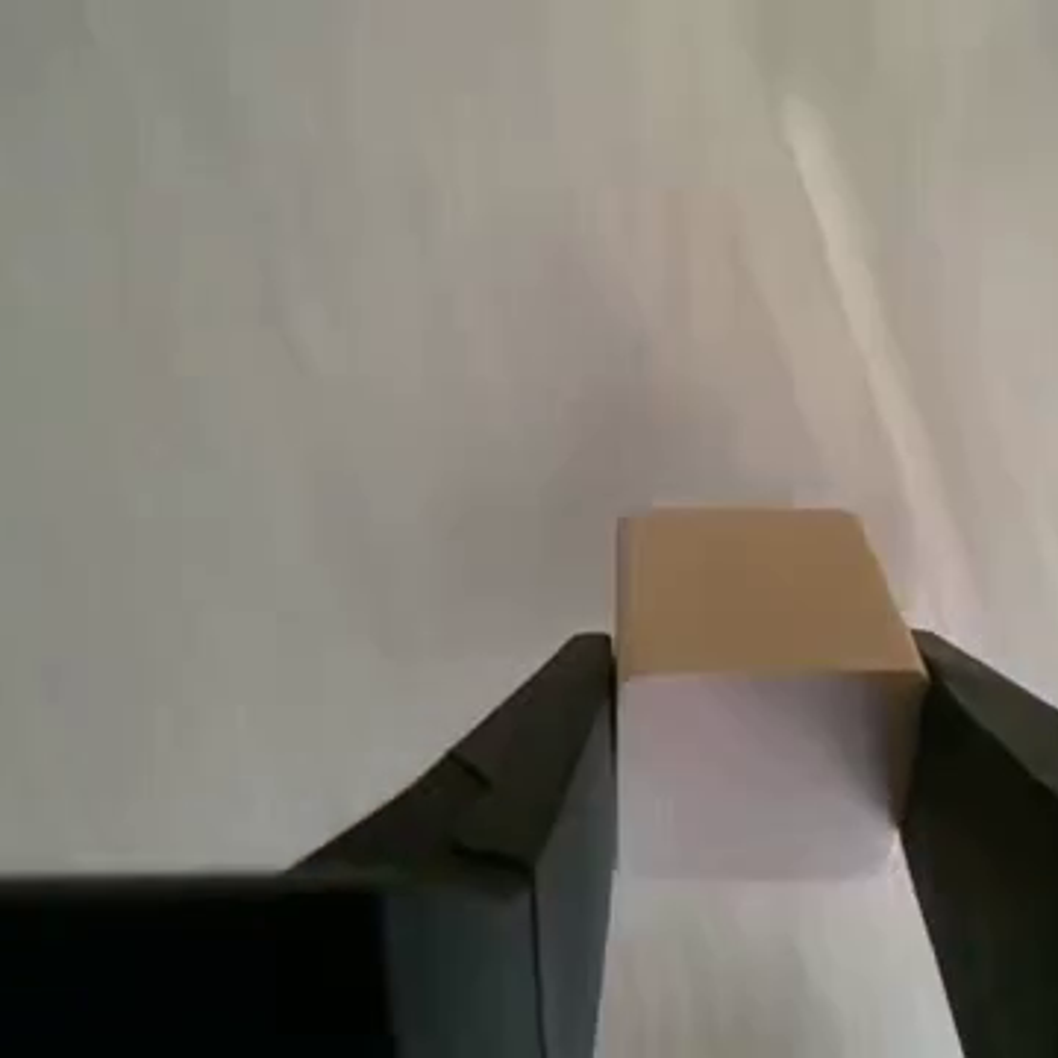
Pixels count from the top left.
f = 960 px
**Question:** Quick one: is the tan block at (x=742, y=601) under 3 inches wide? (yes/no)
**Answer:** yes

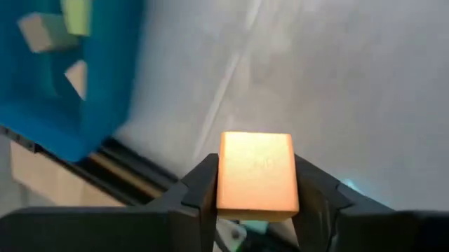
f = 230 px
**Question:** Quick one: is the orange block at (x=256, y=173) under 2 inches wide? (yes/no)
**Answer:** yes

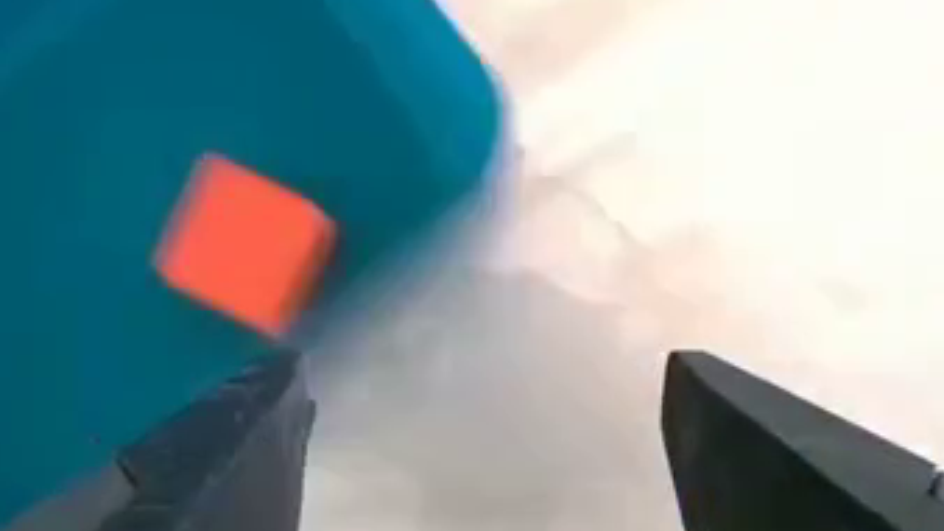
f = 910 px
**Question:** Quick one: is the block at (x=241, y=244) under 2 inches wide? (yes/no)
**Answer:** yes

